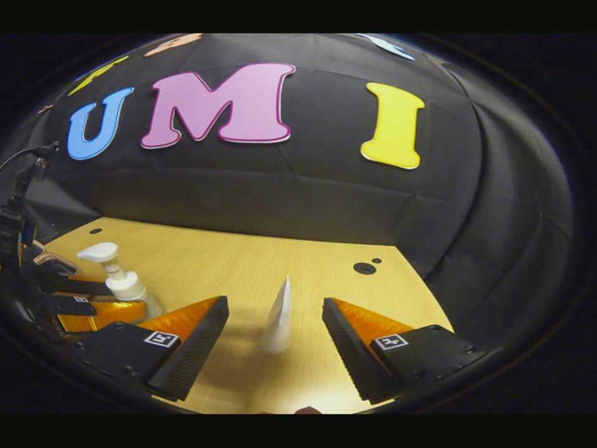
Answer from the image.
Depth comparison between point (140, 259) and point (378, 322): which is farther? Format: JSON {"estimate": "point (140, 259)"}
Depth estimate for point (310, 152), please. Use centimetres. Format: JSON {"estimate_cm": 40.9}
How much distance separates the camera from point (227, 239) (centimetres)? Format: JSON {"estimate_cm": 48.8}
